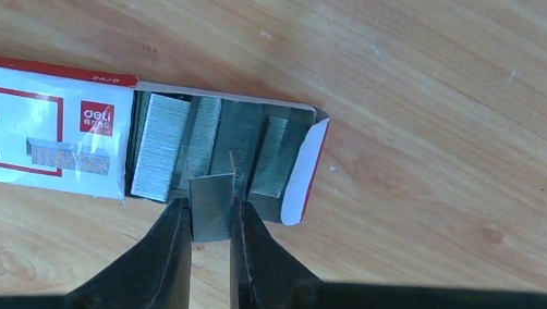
### Of point column 321, row 85 and point column 179, row 217, which one is farther from the camera?
A) point column 321, row 85
B) point column 179, row 217
A

### Estimate the camera's range to point column 314, row 111.
A) 21.6 centimeters
B) 9.6 centimeters
C) 14.4 centimeters
C

### does point column 55, row 180 sit further than 30 centimeters away from the lens
A) Yes
B) No
B

### For this photo, is point column 74, row 219 or point column 13, row 8 closer to the camera?
A) point column 74, row 219
B) point column 13, row 8
B

### What's the depth to point column 189, row 75?
A) 14.2 centimeters
B) 20.5 centimeters
C) 9.8 centimeters
D) 29.7 centimeters
A

### how far between point column 189, row 75 and point column 13, row 8
A) 3.6 centimeters
B) 8.6 centimeters
C) 5.6 centimeters
C

